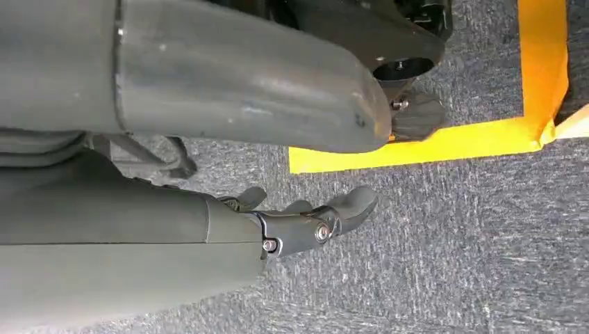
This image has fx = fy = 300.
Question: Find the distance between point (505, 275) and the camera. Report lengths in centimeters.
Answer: ~52 centimeters

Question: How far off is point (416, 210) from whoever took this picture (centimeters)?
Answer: ~60 centimeters

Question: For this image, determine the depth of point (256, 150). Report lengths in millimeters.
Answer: ~823 millimeters

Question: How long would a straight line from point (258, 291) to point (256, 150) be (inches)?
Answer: ~15 inches

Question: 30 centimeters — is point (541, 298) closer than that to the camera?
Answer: No

